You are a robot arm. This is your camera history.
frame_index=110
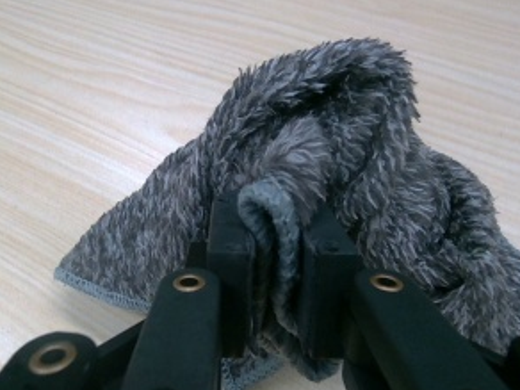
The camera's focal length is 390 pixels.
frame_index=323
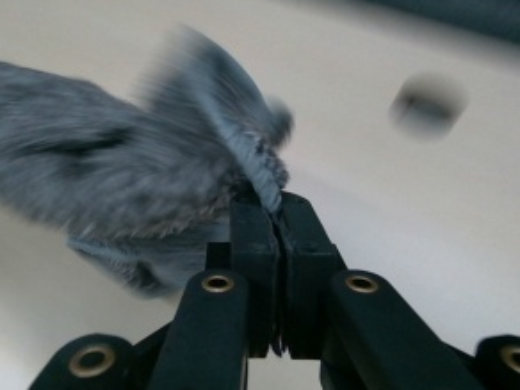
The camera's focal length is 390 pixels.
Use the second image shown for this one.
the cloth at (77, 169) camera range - 0.124 m
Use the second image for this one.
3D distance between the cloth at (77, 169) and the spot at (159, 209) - 0.033 m
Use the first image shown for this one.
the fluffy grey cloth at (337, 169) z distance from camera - 0.101 m
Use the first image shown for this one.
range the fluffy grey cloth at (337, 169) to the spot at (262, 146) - 0.020 m
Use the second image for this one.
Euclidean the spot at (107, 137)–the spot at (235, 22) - 0.355 m
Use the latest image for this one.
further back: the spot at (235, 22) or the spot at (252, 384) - the spot at (235, 22)
